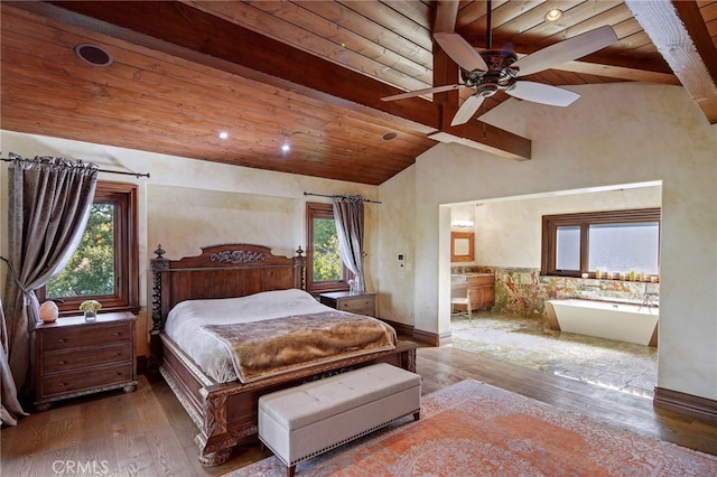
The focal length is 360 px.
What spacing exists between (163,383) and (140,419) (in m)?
0.83

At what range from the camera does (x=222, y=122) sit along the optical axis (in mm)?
4027

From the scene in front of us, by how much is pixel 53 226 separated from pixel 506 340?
6.11 m

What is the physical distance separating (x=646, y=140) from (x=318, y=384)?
12.9 ft

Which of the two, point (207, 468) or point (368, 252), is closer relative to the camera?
point (207, 468)

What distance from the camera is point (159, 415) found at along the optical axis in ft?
10.6

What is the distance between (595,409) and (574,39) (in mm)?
3258

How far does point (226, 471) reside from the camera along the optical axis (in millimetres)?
2498

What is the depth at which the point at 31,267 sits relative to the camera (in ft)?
11.7

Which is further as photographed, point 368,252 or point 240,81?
point 368,252

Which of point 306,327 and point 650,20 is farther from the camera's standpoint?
point 306,327

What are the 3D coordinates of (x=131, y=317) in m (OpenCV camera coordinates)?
(-2.41, 0.84, 3.83)

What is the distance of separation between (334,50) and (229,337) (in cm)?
275

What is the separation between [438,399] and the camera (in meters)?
3.62

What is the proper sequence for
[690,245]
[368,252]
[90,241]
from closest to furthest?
[690,245] → [90,241] → [368,252]

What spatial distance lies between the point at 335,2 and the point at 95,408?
4169 mm

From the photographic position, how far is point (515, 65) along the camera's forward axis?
7.09ft

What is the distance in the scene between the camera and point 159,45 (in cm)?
195

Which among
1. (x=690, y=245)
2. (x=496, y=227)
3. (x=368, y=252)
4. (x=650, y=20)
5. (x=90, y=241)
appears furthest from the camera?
(x=496, y=227)

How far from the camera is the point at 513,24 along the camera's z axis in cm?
302

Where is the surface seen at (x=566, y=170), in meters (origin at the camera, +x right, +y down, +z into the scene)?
(2.41, -0.79, 4.18)

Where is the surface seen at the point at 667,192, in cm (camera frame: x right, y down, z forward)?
(298, -45, 348)

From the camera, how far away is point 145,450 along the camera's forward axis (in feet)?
8.91
